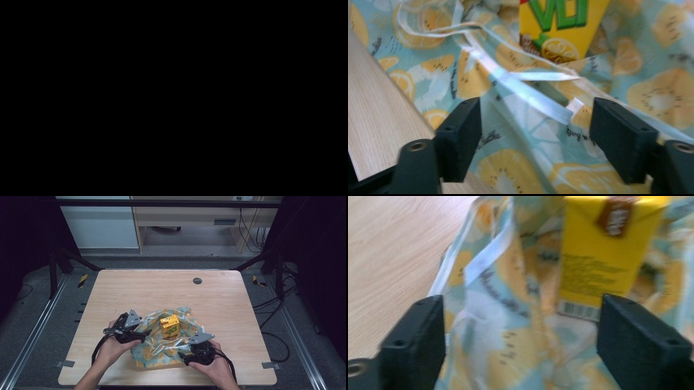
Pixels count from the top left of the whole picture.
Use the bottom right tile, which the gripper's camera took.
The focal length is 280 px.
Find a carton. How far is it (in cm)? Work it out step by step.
Location: (612, 241)
Endpoints: (564, 227), (653, 235)
Span in pixels = √((653 - 564)² + (235 - 227)²) = 89 px
Physical span ≈ 3.8 cm
Distance = focal length · physical span / span in pixels = 280 · 3.8 / 89 = 12.0 cm
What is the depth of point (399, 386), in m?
0.072
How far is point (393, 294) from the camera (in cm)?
24.4
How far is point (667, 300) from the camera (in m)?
0.167
